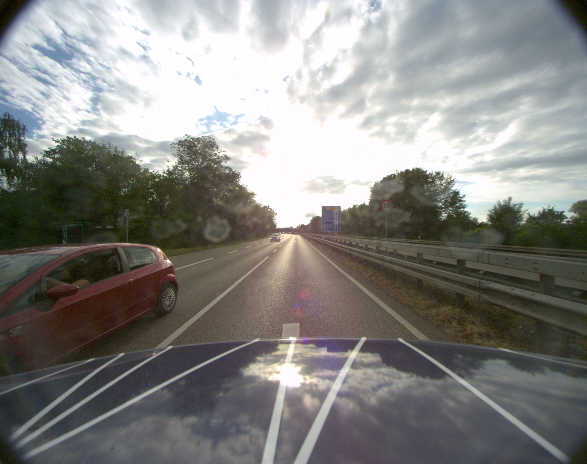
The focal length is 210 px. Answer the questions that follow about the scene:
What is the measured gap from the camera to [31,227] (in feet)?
70.6

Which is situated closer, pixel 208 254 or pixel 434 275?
pixel 434 275

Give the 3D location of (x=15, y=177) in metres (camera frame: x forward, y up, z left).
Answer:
(20.14, 5.57, 27.32)

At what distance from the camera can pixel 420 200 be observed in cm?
2805

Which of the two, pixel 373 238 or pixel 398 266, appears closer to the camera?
pixel 398 266

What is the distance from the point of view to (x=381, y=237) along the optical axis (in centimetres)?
3720

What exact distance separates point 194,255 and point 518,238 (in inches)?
1465

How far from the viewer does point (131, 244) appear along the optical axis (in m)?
18.6

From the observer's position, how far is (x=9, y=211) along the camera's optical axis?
797 inches

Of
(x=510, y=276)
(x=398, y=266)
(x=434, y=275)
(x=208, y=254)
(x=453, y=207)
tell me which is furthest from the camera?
(x=453, y=207)

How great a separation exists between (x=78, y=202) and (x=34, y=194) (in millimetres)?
3419

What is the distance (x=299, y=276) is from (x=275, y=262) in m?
3.92

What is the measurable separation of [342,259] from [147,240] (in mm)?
18121

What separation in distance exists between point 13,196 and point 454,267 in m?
36.3

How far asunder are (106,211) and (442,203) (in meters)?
47.0

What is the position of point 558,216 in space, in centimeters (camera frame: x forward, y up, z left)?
(4742, 399, -6068)

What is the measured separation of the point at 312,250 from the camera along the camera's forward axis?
18215 millimetres

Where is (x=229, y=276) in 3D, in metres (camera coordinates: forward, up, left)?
(8.27, -1.68, 2.60)

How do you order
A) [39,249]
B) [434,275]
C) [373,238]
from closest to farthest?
1. [434,275]
2. [39,249]
3. [373,238]

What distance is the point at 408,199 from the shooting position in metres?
28.9

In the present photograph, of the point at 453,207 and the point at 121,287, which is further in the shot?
the point at 453,207

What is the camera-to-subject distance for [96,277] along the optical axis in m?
3.04

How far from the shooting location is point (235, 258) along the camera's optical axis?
13.7 m
